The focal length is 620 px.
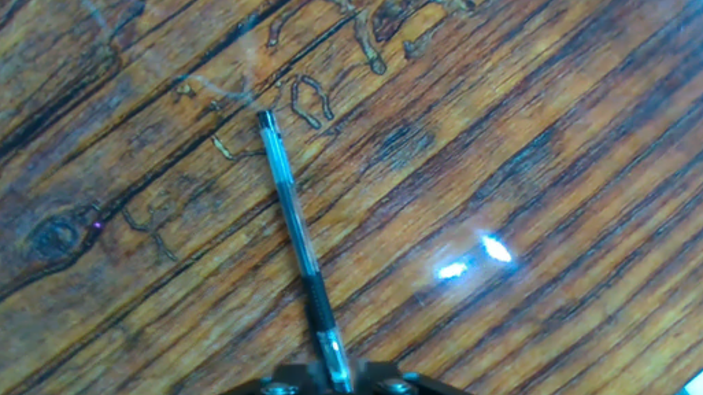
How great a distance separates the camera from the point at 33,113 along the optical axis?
0.957ft

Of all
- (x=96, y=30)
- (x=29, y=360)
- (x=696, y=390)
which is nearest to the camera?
(x=96, y=30)

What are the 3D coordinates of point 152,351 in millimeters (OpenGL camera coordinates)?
(-100, -78, -313)

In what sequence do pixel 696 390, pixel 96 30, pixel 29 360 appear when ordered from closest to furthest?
pixel 96 30 < pixel 29 360 < pixel 696 390

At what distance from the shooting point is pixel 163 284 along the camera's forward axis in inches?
12.14

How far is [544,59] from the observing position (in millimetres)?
305

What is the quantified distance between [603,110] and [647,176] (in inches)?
1.63

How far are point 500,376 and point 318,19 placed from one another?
205 millimetres

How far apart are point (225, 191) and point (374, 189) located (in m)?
0.074

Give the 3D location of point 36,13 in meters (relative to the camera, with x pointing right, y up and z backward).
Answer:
(-0.145, 0.085, -0.285)

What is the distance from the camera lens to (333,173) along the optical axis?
1.004 feet

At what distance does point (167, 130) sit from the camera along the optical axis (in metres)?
0.297

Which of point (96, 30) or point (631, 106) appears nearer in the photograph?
point (96, 30)

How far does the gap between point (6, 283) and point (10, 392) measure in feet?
0.186

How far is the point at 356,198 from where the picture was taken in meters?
0.309

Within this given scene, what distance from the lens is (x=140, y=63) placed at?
292mm

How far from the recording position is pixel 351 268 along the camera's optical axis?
1.029 feet

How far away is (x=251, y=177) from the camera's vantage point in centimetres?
30.3

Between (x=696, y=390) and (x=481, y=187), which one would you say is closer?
(x=481, y=187)

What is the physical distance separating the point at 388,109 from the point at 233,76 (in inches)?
3.00

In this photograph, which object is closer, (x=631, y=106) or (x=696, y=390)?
(x=631, y=106)

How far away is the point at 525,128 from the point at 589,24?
58mm

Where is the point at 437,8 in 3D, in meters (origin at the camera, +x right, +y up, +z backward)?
(0.041, 0.090, -0.298)
